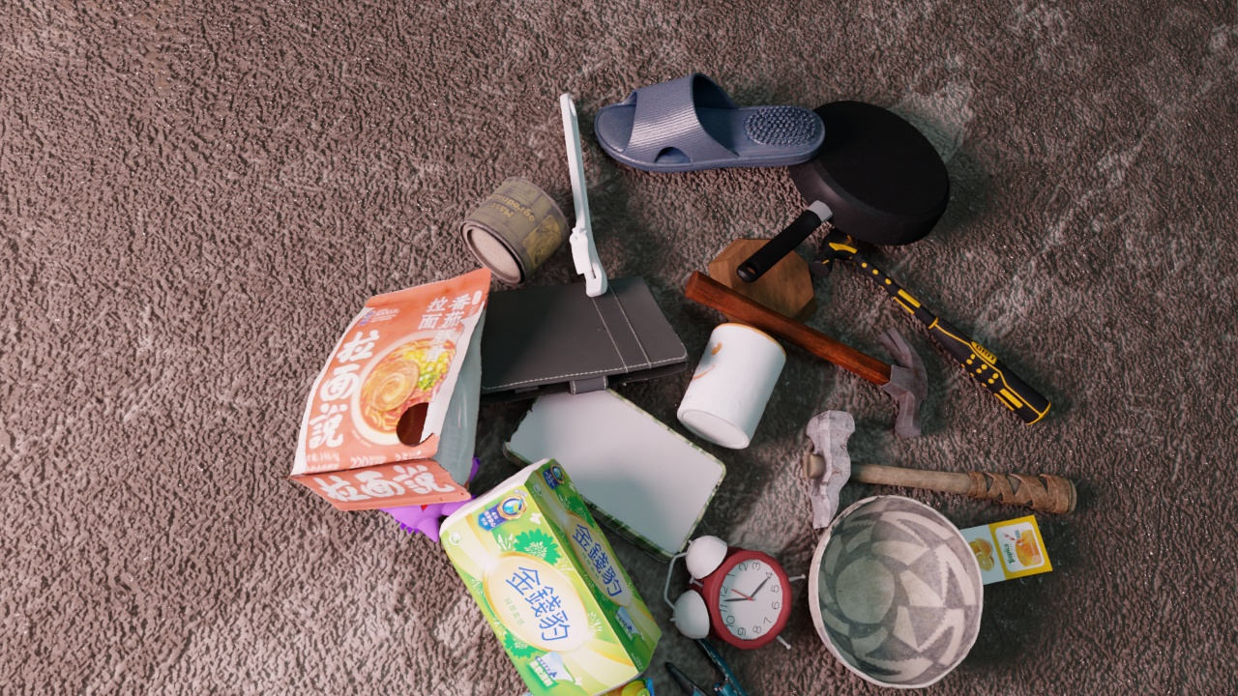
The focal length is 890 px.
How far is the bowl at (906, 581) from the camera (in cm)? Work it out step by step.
Edge pixels: (896, 495), (896, 688)
Actual span ≈ 19.0 cm
Span in pixels = 688 - 495 = 193 px
Distance = focal length × actual span / span in pixels = 890 × 19.0 / 193 = 87.6 cm
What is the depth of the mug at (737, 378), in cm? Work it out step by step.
Edge pixels: (756, 329), (707, 441)
Actual span ≈ 12.7 cm
Span in pixels = √((756 - 707)² + (441 - 329)²) = 122 px
Distance = focal length × actual span / span in pixels = 890 × 12.7 / 122 = 92.6 cm
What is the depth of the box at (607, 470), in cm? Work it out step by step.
Edge pixels: (531, 406), (701, 518)
Actual span ≈ 20.3 cm
Span in pixels = √((701 - 531)² + (518 - 406)²) = 204 px
Distance = focal length × actual span / span in pixels = 890 × 20.3 / 204 = 88.6 cm
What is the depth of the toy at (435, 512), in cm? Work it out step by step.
Edge pixels: (385, 512), (478, 460)
Actual span ≈ 10.1 cm
Span in pixels = √((478 - 385)² + (512 - 460)²) = 107 px
Distance = focal length × actual span / span in pixels = 890 × 10.1 / 107 = 84.0 cm
